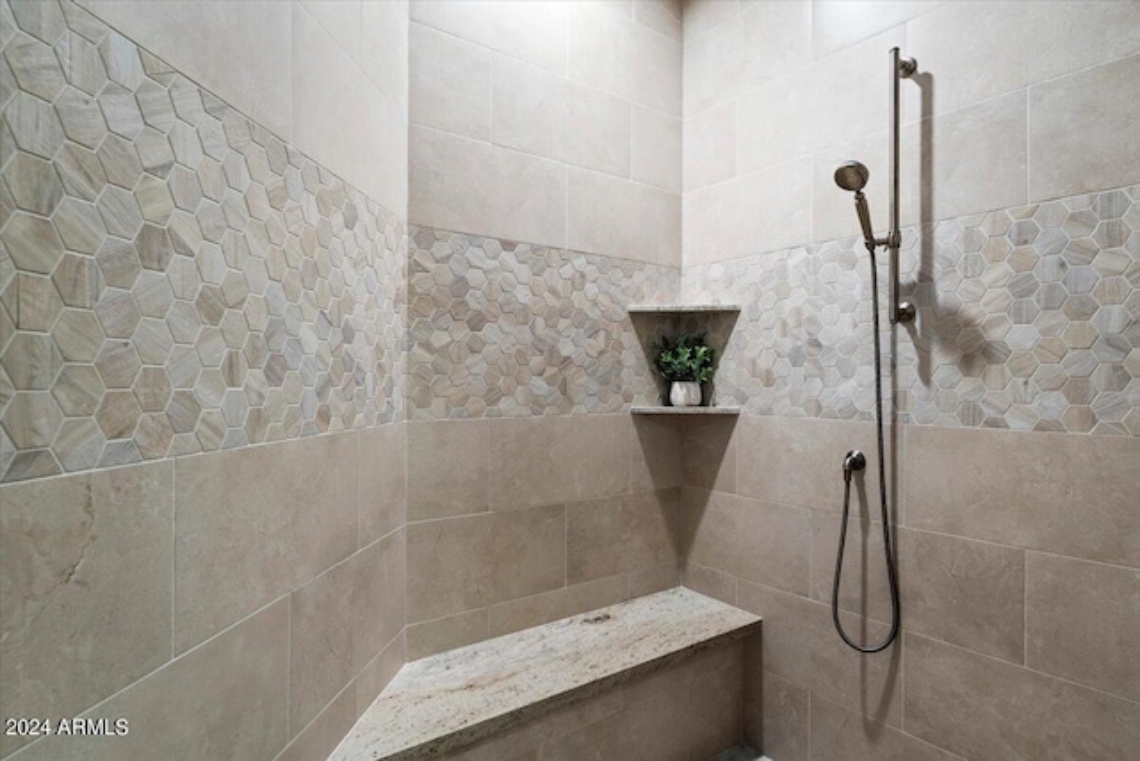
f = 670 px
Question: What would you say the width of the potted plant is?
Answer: 19 centimeters.

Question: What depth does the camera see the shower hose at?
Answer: 174 centimeters.

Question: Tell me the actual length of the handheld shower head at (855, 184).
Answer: 23 centimeters.

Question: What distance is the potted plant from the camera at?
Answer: 219 centimeters.

